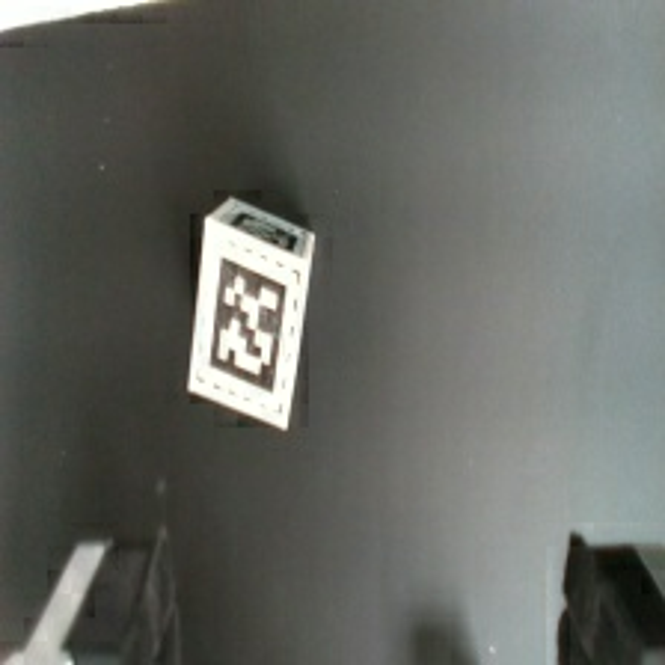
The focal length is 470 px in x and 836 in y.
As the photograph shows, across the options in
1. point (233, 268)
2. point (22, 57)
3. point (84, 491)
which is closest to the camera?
point (233, 268)

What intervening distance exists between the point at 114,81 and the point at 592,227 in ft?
0.546

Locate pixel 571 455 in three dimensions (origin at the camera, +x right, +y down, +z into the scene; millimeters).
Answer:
(88, 27, 176)

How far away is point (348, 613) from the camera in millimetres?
186

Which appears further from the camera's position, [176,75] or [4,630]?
[4,630]

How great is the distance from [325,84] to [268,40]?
20 millimetres

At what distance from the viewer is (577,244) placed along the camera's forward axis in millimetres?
165

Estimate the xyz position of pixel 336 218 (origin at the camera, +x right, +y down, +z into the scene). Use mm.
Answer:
(0, -22, 164)

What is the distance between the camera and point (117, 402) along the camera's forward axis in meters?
0.174

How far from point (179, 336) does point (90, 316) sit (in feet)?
0.105

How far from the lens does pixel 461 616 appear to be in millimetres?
186

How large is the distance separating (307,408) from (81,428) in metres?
0.084

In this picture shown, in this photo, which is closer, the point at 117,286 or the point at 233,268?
the point at 233,268

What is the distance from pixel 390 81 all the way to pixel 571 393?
92 millimetres

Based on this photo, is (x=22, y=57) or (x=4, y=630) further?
(x=4, y=630)

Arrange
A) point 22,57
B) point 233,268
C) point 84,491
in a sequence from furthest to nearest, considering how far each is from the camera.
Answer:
1. point 84,491
2. point 22,57
3. point 233,268

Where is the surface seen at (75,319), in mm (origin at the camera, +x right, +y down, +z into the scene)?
(-94, -2, 170)

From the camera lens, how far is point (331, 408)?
174 mm

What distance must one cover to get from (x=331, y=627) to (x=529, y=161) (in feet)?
0.405

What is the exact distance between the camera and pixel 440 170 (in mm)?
162

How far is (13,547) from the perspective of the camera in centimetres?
18.2

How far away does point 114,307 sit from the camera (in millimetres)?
169

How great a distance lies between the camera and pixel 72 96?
15.9 cm
